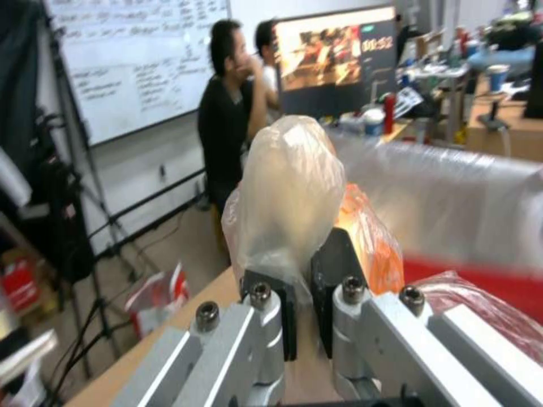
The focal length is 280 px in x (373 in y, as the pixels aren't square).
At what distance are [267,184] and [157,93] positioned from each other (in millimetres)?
2465

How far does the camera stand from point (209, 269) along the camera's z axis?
210.0 cm

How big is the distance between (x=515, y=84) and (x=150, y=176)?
2827 mm

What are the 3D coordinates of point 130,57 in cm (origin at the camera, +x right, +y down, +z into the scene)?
(-106.6, -85.0, 210.7)

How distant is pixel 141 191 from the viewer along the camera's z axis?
8.287 ft

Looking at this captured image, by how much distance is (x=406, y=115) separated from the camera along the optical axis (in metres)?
1.47

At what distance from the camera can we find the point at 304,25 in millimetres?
1263

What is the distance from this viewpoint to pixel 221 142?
1.69 meters

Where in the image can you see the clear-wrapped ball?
[288, 186]

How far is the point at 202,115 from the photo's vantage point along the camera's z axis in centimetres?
169.0

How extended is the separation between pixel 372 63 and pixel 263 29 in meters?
1.03

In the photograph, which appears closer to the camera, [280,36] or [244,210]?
[244,210]

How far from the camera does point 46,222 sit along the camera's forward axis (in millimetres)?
2025

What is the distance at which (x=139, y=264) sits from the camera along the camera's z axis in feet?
7.41

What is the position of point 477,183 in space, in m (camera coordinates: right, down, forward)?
(0.231, -0.018, 0.304)

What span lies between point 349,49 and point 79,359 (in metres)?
1.81

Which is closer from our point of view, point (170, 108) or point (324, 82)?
point (324, 82)

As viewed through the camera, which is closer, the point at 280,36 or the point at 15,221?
the point at 280,36
